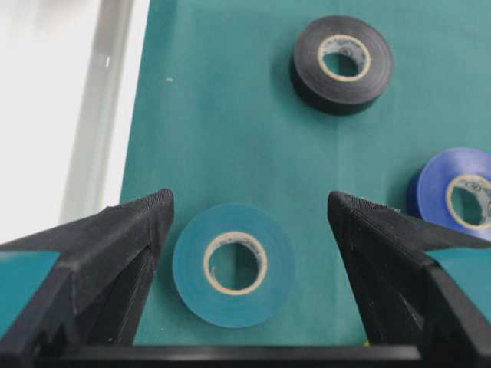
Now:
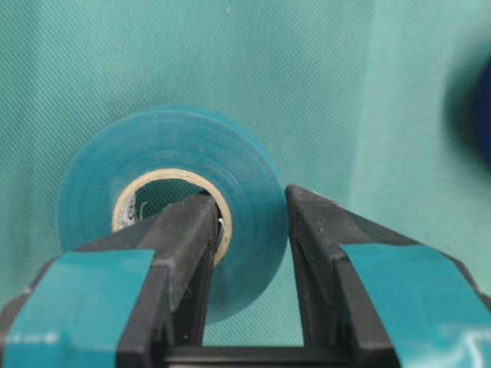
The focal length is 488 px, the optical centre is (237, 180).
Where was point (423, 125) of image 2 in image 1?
hidden
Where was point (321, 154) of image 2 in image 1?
[316, 235]
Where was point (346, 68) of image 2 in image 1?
[327, 186]
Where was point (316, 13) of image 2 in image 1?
[307, 157]
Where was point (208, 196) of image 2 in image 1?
moved
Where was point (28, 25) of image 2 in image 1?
[149, 163]
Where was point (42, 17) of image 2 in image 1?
[157, 159]
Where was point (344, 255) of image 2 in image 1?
on the gripper
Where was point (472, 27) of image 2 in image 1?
[397, 164]
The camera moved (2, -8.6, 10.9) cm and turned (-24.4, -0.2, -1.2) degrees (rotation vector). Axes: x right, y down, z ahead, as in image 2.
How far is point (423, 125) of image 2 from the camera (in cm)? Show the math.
In image 1: hidden, so can't triangulate
Depth by eye ≈ 19.2 cm
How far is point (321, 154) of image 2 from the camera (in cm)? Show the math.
In image 1: (316, 235)
Lens distortion: small
With the camera's turn undone = (316, 235) rotated by (24.4, 0.2, 1.2) degrees = (322, 24)
Parallax in y = 24 - 154 = -130 px
Pixels from centre = 24 - 180 = -156 px
Depth = (focal length * move down - pixels from centre * move ahead) / parallax = (488 * (-8.6) - (-156) * 10.9) / (-130) = (-4196.8 - (-1700.4)) / (-130) = -2496.4 / (-130) = 19.2 cm
